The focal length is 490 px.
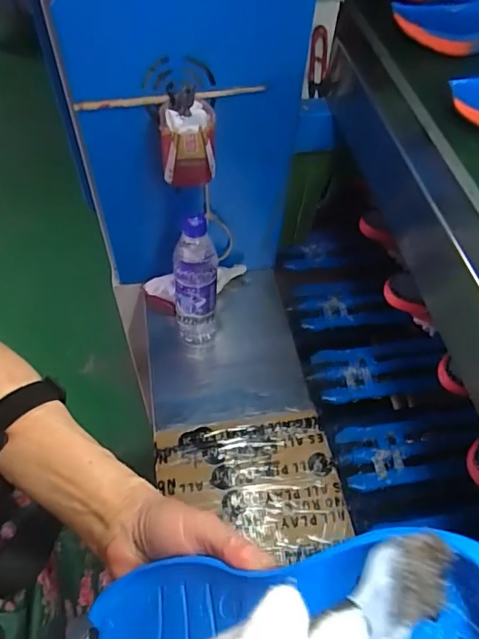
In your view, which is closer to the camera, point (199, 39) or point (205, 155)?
point (205, 155)

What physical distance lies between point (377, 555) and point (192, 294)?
0.509 meters

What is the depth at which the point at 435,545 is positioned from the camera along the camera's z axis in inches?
8.57

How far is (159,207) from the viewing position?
0.769m

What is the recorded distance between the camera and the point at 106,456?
35.5 centimetres

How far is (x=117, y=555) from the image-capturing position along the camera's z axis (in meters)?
0.314

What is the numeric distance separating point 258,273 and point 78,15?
475 millimetres

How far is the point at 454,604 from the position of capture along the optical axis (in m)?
0.218

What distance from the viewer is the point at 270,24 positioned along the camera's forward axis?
2.057 feet

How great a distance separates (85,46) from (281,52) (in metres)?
0.319

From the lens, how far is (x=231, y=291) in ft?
2.860

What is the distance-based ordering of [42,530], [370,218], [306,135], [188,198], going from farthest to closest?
[370,218] > [188,198] > [306,135] > [42,530]

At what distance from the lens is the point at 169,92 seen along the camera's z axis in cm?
58.4

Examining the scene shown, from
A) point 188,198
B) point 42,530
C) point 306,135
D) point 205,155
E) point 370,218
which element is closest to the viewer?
point 42,530

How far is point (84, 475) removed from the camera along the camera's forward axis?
13.38 inches

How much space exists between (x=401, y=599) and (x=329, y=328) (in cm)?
65.2

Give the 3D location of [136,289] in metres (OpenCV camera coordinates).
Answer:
(-0.178, -0.052, 0.846)

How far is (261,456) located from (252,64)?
55.0cm

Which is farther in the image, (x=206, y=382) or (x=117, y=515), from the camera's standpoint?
(x=206, y=382)

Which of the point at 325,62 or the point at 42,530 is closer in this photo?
the point at 42,530

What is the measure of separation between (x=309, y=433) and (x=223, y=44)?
560mm

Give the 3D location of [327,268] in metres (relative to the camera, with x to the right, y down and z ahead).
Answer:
(0.165, -0.096, 0.919)

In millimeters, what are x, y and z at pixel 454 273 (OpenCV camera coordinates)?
(307, -66, 698)
